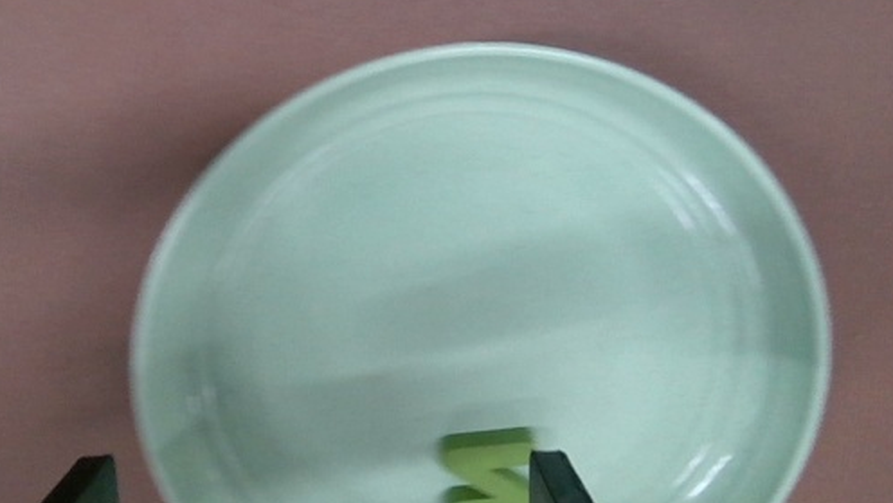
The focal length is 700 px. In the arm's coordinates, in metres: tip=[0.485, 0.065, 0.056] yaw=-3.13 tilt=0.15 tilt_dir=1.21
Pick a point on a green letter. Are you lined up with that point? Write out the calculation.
Green letter: at (488, 473)
Where the gripper would land: (343, 350)
Error right in the picture ≈ 0.047 m
Error up in the picture ≈ -0.042 m
Picture right, in the arm's axes = (cos(yaw), sin(yaw)) = (cos(-3.13), sin(-3.13)) = (-1.000, -0.012)
Picture up, in the arm's axes = (-sin(yaw), cos(yaw)) = (0.012, -1.000)
Move = error right × picture right + error up × picture up = 0.047 × (-1.000, -0.012) + (-0.042) × (0.012, -1.000) = (-0.048, 0.041) m
Target = tip + move = (0.485, 0.065) + (-0.048, 0.041) = (0.437, 0.106) m
Distance to move = √((-0.048)² + 0.041²) = 0.063 m
Lined up (within 0.02 m)? 0.063 ≥ 0.02, so no
